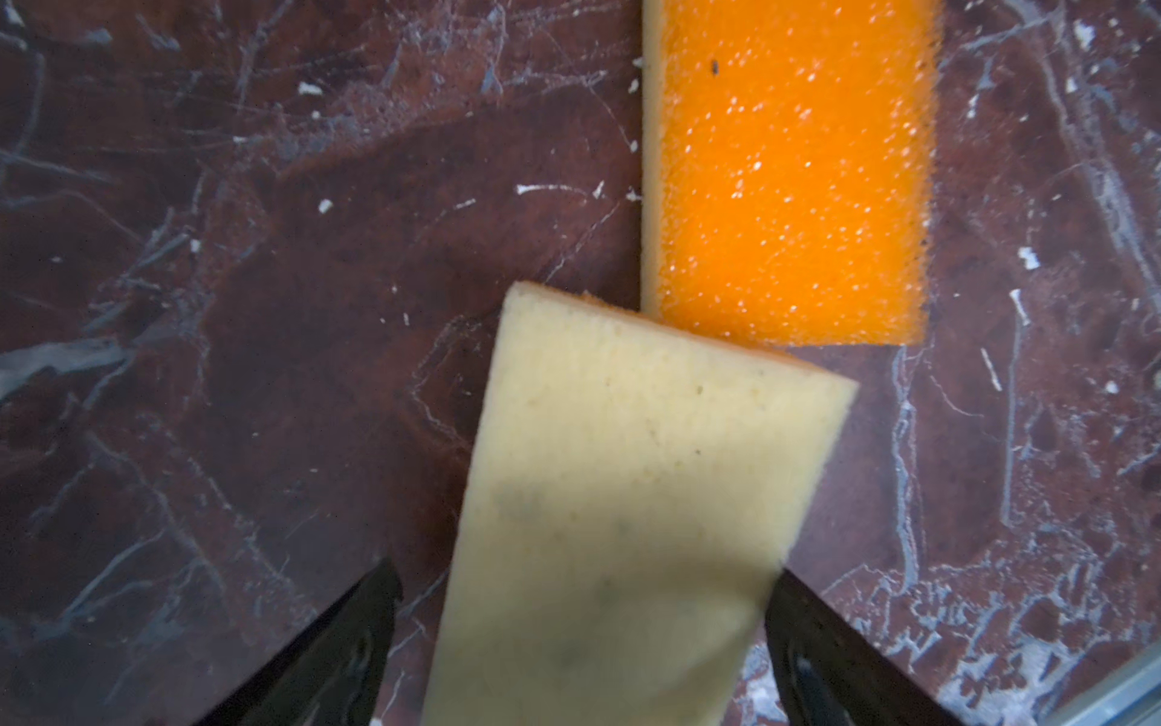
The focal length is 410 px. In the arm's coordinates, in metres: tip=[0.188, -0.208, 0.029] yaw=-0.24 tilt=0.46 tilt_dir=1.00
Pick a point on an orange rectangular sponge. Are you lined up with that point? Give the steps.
Orange rectangular sponge: pixel (792, 92)
Where the gripper would land: (577, 591)
Gap right in the picture ≈ 0.050 m
Gap up in the picture ≈ 0.109 m
Picture right, in the arm's axes = (cos(yaw), sin(yaw)) = (cos(-0.24), sin(-0.24)) = (0.971, -0.238)
Picture up, in the arm's axes = (-sin(yaw), cos(yaw)) = (0.238, 0.971)
Move = gap right × picture right + gap up × picture up = 0.050 × (0.971, -0.238) + 0.109 × (0.238, 0.971) = (0.074, 0.094) m
Goal = tip + move = (0.188, -0.208) + (0.074, 0.094) = (0.262, -0.114) m
Length of the move = √(0.074² + 0.094²) = 0.120 m
Lined up (within 0.02 m)? 0.120 ≥ 0.02, so no
